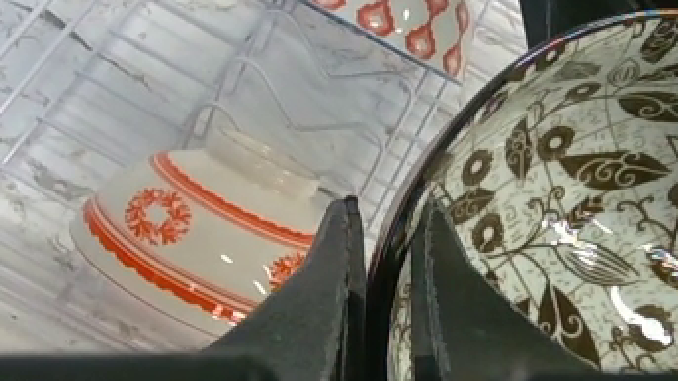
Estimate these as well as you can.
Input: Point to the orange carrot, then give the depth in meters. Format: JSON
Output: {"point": null, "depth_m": null}
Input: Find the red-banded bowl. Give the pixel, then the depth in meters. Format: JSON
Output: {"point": [184, 228], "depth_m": 0.28}
